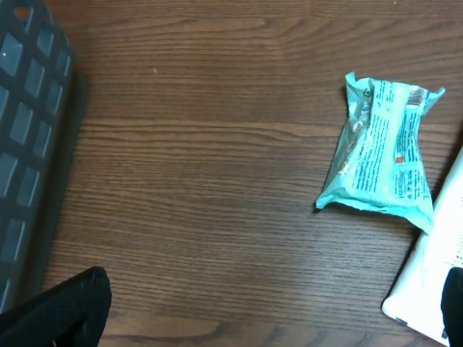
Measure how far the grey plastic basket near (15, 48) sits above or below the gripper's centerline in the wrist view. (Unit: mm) Up: 58 mm
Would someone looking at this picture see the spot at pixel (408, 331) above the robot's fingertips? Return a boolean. False
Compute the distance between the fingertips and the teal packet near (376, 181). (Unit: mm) 147 mm
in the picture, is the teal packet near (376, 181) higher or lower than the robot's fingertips Higher
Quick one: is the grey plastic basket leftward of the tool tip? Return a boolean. True
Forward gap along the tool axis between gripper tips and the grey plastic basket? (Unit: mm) 141 mm
